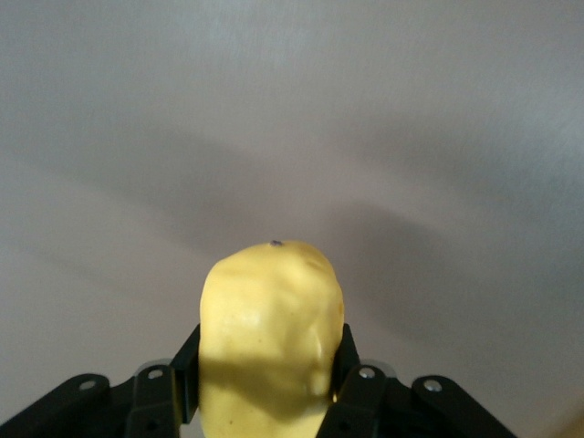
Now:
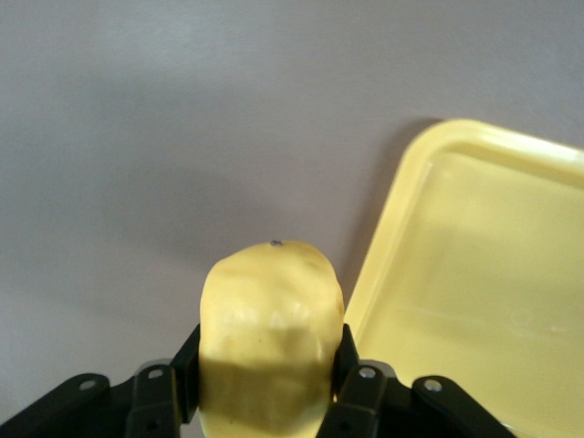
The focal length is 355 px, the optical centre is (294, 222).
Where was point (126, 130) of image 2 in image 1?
[356, 285]
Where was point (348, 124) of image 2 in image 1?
out of view
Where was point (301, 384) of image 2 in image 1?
moved
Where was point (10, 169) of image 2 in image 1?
[191, 286]
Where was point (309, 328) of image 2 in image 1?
moved
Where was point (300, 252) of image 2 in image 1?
moved
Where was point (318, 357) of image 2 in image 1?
moved
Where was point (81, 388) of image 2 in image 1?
on the gripper
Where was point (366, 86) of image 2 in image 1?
out of view
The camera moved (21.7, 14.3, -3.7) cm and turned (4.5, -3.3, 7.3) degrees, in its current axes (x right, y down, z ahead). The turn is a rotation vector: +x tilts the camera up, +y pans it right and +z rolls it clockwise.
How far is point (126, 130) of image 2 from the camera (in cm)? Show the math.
In image 1: (356, 285)
Lens distortion: small
With the camera's turn undone = (356, 285) rotated by (-4.5, 3.3, -7.3) degrees = (388, 305)
Shift in x = 388 - 126 = 262 px
Pixels from centre = 388 - 294 = 94 px
Depth = (focal length * move right - pixels from centre * move ahead) / shift = (355 * 21.7 - 94 * (-3.7)) / 262 = (7703.5 - (-347.8)) / 262 = 8051.3 / 262 = 30.7 cm
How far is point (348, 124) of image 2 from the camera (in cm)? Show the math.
In image 1: out of view, so can't triangulate
Depth ~ 26.4 cm
